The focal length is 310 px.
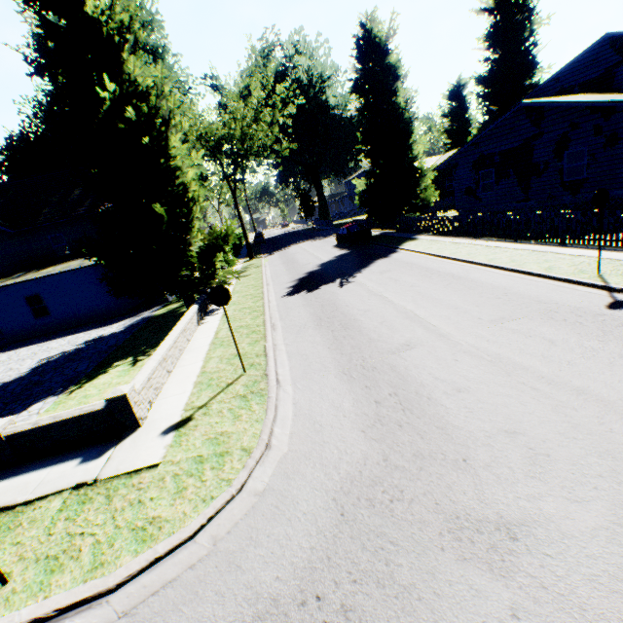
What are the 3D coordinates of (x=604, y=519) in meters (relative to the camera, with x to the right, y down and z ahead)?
(2.98, 2.11, 3.17)

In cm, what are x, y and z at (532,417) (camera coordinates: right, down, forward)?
(329, 157, 462)

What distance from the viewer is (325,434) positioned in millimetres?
5266

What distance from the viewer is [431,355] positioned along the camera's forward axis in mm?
6910

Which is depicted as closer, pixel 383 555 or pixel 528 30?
pixel 383 555

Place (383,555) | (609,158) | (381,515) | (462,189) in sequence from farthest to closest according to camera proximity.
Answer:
(462,189)
(609,158)
(381,515)
(383,555)

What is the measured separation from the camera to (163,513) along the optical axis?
172 inches

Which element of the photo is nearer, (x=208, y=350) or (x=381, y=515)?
(x=381, y=515)

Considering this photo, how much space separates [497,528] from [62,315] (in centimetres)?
2442

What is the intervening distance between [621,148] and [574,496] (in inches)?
786

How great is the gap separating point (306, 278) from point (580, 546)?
15.6 m

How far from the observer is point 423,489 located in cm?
393

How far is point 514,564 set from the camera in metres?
2.98

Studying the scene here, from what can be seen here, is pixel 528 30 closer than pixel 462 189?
No

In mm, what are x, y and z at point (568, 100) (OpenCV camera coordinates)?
(13484, -11079, 16375)

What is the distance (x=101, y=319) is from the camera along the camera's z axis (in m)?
20.1

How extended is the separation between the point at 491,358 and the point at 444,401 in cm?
171

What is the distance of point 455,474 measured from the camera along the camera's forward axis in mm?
4020

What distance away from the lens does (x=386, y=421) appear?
17.1 feet

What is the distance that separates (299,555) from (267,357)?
5355mm

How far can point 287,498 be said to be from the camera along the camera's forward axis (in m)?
4.24

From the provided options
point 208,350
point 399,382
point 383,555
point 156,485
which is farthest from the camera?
point 208,350

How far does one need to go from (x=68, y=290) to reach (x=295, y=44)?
56.3 metres
